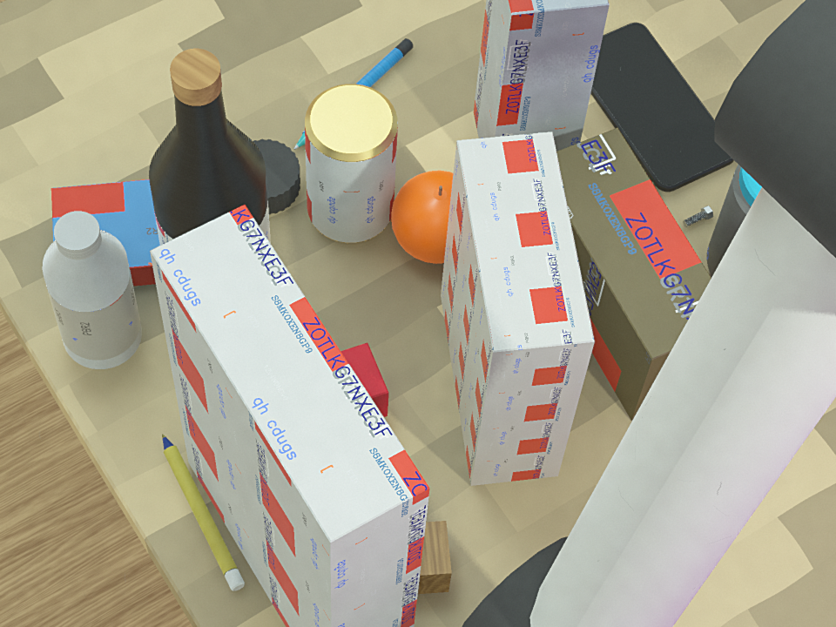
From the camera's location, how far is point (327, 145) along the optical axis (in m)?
1.281

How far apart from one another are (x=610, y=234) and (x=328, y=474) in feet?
1.270

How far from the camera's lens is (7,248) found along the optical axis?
1372 millimetres

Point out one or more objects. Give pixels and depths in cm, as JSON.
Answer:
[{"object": "pen", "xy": [203, 515], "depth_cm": 126.7}]

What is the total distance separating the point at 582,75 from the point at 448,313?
0.196 meters

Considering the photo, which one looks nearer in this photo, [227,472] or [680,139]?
[227,472]

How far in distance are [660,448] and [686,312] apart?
40.0 centimetres

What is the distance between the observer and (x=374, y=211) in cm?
134.9

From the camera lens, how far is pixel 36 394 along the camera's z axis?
1.977m

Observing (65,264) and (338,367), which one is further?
(65,264)

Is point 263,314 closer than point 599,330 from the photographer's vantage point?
Yes

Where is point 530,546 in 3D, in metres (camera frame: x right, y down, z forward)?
(0.079, 0.163, 1.276)

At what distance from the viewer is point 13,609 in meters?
1.864

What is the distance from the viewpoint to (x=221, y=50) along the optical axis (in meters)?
1.464

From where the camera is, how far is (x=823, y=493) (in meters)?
1.304

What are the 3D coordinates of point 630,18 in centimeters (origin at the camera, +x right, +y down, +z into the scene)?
(17.3, -24.1, 149.5)

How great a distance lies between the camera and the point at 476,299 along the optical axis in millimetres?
1160

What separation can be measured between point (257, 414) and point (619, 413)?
416 mm
